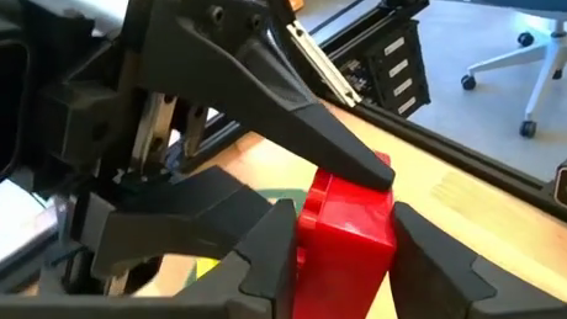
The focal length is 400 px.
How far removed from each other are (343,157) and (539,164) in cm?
149.2

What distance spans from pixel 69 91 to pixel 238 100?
0.151ft

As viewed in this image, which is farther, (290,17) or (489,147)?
(489,147)

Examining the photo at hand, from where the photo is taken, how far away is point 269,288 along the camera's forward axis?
0.062 m

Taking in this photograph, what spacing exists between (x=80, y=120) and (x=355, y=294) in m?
0.087

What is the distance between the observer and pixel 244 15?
134 mm

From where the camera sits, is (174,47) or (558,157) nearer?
(174,47)

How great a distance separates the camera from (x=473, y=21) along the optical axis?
2.159 metres

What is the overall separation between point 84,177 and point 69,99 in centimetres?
3.2

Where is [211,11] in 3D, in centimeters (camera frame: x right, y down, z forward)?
(-2.1, -4.4, 12.0)

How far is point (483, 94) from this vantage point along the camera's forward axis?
66.52 inches

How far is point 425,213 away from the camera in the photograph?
1.407 ft

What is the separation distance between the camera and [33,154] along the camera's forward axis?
11.9 cm

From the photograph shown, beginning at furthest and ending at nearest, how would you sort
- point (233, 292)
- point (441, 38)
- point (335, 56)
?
point (441, 38)
point (335, 56)
point (233, 292)

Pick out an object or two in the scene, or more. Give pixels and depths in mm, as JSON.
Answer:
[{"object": "block", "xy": [342, 253], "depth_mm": 94}]

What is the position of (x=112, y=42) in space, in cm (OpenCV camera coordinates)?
(-5.1, -3.5, 12.1)

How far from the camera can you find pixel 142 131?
14.9 centimetres

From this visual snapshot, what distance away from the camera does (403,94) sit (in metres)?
0.744
